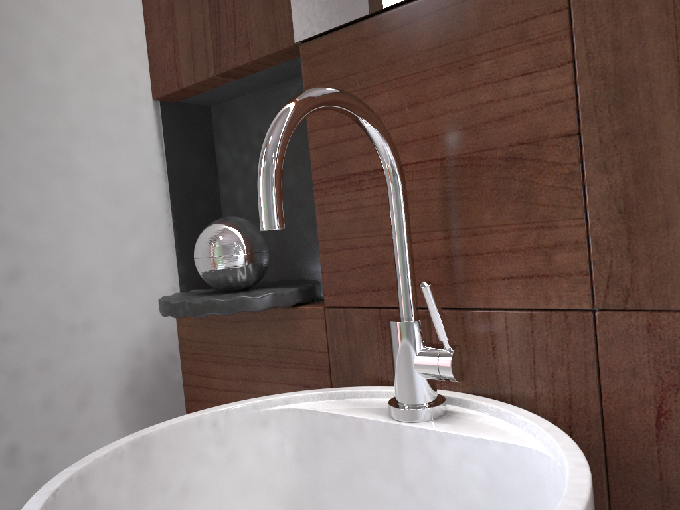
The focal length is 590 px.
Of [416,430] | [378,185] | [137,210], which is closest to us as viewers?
[416,430]

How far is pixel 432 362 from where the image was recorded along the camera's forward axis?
21.6 inches

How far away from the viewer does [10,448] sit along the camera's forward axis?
73 cm

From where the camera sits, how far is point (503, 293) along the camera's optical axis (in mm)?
565

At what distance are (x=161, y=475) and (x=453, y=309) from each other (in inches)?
13.2

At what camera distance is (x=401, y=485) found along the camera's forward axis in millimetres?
564

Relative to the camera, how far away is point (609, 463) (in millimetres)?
517

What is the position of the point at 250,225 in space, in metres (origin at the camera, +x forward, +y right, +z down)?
(0.78, -0.12, -0.04)

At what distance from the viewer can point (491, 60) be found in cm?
55

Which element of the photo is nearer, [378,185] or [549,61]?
[549,61]

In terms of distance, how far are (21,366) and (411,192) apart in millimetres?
535

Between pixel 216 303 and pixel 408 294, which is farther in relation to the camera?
pixel 216 303

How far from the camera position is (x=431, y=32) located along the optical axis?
1.93 ft

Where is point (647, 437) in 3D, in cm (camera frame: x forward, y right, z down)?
(50, 26, 15)

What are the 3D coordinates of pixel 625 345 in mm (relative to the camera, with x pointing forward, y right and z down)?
(499, 242, 77)

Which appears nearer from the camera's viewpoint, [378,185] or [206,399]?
[378,185]

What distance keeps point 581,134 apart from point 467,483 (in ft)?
1.05

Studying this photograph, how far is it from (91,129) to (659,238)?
72 cm

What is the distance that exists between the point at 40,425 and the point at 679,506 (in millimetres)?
719

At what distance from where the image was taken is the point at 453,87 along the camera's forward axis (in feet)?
1.90

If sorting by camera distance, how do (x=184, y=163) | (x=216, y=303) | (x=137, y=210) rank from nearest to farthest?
(x=216, y=303) → (x=137, y=210) → (x=184, y=163)

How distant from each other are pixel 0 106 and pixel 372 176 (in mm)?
482

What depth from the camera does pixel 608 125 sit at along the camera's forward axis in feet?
1.61
